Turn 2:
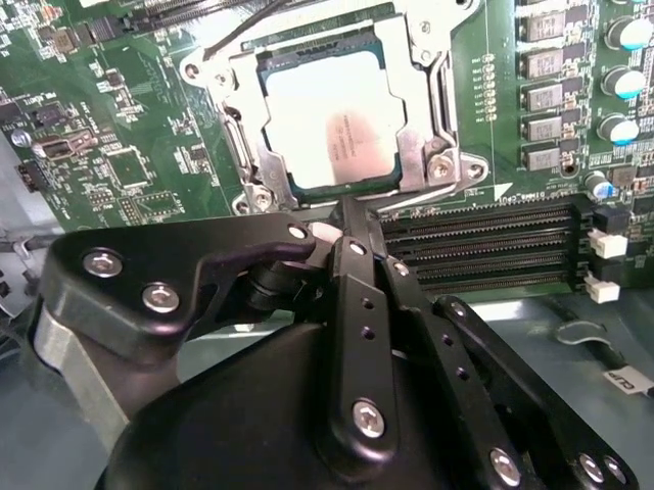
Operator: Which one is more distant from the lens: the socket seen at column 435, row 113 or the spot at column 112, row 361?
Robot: the socket seen at column 435, row 113
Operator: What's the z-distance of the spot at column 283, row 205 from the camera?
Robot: roughly 16.4cm
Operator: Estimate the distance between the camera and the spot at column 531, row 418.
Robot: roughly 8.9cm
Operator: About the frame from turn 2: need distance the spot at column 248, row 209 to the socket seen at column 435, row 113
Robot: roughly 8.5cm
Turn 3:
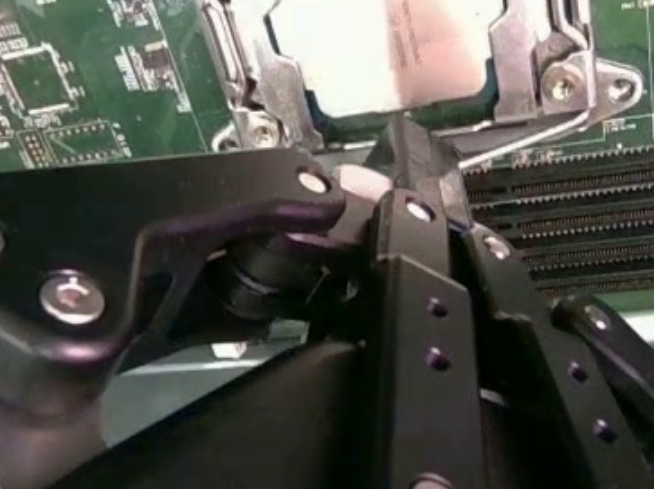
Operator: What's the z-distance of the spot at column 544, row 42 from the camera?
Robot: roughly 14.8cm
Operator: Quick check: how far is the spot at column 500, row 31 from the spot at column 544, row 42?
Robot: roughly 1.0cm
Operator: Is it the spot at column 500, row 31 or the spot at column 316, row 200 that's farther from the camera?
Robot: the spot at column 500, row 31
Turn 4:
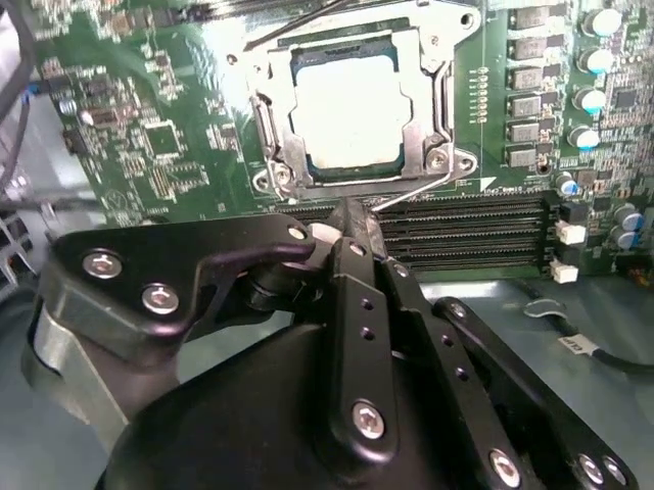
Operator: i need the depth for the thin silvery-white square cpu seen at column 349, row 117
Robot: roughly 16.9cm
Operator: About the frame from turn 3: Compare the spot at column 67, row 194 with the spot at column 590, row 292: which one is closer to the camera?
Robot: the spot at column 67, row 194
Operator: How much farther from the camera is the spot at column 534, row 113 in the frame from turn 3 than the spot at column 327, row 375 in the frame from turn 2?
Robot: 8.5cm
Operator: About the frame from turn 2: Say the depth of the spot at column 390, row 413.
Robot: roughly 6.5cm
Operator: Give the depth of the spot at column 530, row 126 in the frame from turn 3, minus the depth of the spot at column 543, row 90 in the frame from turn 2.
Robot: 3.4cm
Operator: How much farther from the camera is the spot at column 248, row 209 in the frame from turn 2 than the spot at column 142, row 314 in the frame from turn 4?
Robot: 11.0cm
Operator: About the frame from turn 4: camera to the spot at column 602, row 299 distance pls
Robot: roughly 18.5cm
